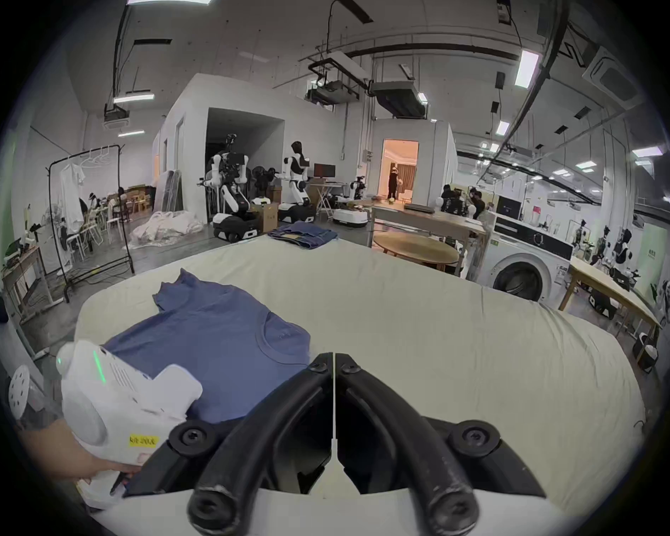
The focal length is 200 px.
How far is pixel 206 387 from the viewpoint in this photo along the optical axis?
238mm

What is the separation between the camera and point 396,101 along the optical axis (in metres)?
3.759

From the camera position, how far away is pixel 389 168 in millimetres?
5717

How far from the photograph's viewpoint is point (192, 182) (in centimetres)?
289.6

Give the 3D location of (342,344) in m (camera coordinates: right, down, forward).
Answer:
(0.016, 0.149, 0.373)

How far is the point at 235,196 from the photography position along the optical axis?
8.132ft

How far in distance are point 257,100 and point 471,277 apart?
4.864 m

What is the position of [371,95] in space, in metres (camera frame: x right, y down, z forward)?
(0.976, -4.580, 4.024)

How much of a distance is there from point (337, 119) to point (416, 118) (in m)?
2.377

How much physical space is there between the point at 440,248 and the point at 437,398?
1.561m

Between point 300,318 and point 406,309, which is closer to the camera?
point 300,318

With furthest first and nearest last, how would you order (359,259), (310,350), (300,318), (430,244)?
(430,244)
(359,259)
(300,318)
(310,350)

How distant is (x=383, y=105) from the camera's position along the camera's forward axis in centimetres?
405.9

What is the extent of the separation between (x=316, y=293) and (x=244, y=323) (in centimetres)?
21.0

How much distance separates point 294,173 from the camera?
3347 millimetres

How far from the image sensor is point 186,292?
1.455 feet

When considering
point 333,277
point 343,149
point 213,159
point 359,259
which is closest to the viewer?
point 333,277

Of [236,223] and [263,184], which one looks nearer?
[236,223]

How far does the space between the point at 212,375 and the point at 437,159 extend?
6.323 meters

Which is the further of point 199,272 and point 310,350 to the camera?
point 199,272

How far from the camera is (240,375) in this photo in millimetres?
276

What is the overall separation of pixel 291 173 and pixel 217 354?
3.588 metres

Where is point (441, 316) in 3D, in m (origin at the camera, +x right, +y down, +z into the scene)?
(0.283, 0.128, 0.481)
